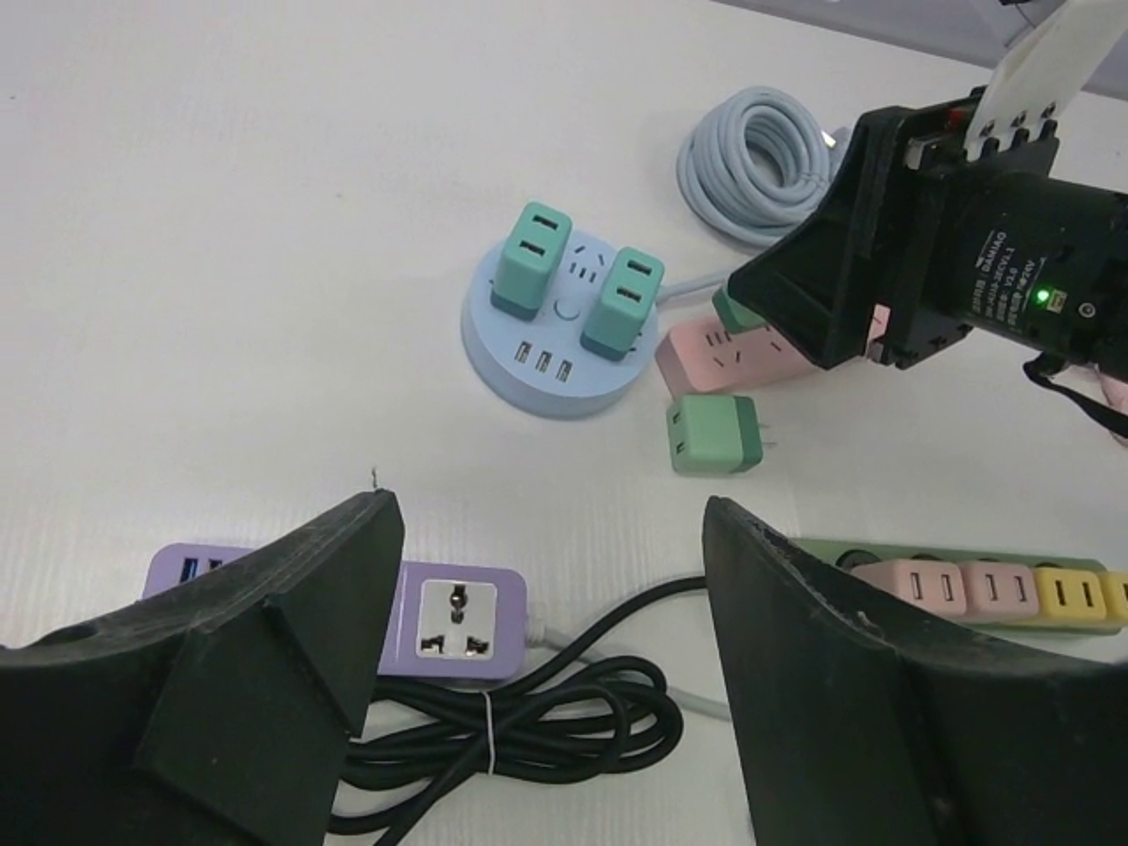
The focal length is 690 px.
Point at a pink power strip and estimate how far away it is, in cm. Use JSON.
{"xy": [702, 360], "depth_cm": 39.5}
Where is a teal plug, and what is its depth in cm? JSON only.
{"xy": [538, 238], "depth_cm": 33.5}
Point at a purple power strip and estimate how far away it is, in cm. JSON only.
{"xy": [429, 644], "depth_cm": 30.0}
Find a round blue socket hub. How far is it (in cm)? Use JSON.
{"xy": [534, 362], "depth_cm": 36.3}
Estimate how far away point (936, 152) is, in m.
0.225
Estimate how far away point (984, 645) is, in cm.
7.0
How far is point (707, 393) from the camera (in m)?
0.392
